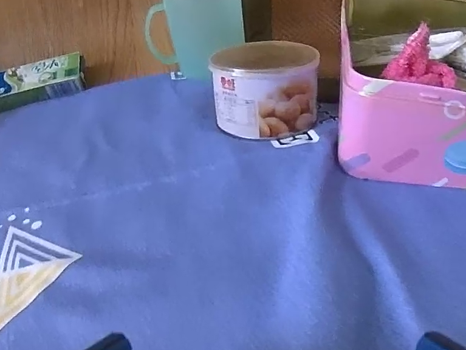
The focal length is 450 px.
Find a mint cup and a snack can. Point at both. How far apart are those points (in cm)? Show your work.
Mint cup: at (202, 24), depth ≈ 39.5 cm
Snack can: at (264, 89), depth ≈ 29.8 cm
Offset across the image ≈ 11.8 cm
Depth offset = 39.5 - 29.8 = 9.7 cm
Straight-line distance = √(offset across the image² + depth offset²) = √(11.8² + 9.7²) = 15.3 cm
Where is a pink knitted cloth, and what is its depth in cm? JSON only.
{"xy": [418, 60], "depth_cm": 26.3}
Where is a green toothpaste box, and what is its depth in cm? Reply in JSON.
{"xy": [12, 87], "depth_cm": 40.4}
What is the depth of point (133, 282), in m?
0.223
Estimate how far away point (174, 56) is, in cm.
43.9
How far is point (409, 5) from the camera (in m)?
0.454
